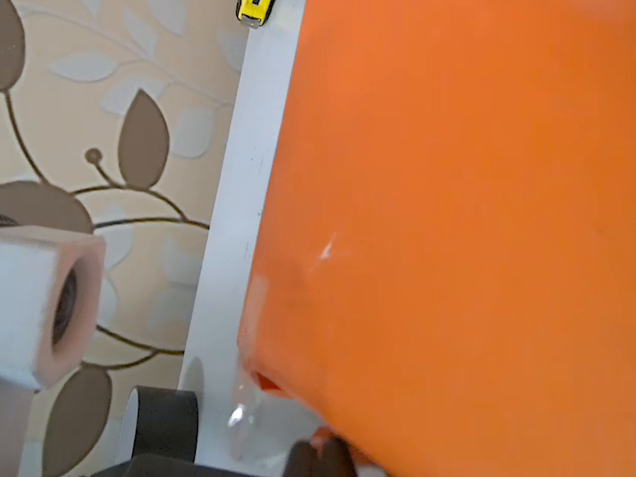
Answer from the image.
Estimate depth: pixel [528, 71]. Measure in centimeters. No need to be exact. 7 cm
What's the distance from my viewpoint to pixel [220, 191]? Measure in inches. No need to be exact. 22 in
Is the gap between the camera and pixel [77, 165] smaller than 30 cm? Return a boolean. False
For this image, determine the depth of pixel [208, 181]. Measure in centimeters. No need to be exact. 65 cm
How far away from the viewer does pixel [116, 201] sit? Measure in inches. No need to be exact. 24 in
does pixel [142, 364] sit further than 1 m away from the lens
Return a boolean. False
